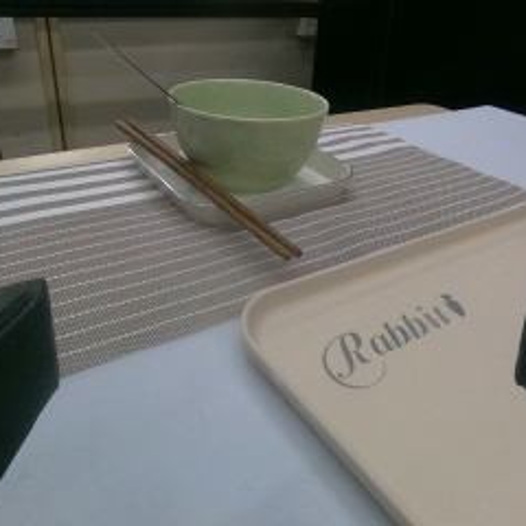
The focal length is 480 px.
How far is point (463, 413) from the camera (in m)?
0.200
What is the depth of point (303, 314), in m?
0.249
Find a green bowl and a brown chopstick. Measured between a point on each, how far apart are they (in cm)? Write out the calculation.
Green bowl: pixel (246, 121), depth ≈ 31.0 cm
Brown chopstick: pixel (231, 204), depth ≈ 31.6 cm
Difference in the image plane ≈ 5.5 cm
Depth difference = 31.6 − 31.0 = 0.6 cm
Straight-line distance = √(difference in the image plane² + depth difference²) = √(5.5² + 0.6²) = 5.5 cm
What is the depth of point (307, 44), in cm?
182.1
